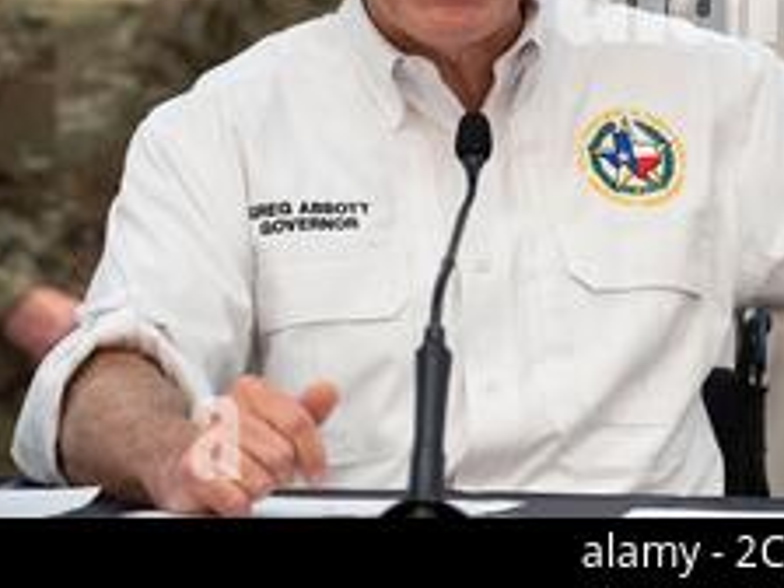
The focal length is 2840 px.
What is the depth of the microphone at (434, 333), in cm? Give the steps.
Opposite edges: (485, 114), (410, 520)
Real size across the line of sight ≈ 23.2 cm
Size in pixels = sqrt((485 - 410)^2 + (520 - 114)^2) = 413 px
Depth = focal length * real size / size in pixels = 2840 * 23.2 / 413 = 159.5 cm
